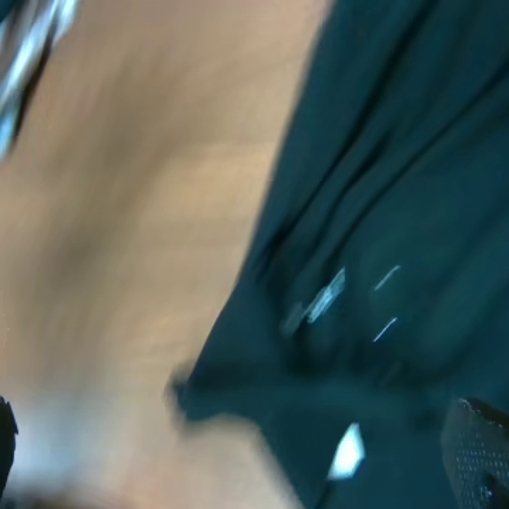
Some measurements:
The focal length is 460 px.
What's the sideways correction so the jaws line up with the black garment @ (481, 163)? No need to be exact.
7 in to the right

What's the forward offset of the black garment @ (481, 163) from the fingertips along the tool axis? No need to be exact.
roughly 9 in

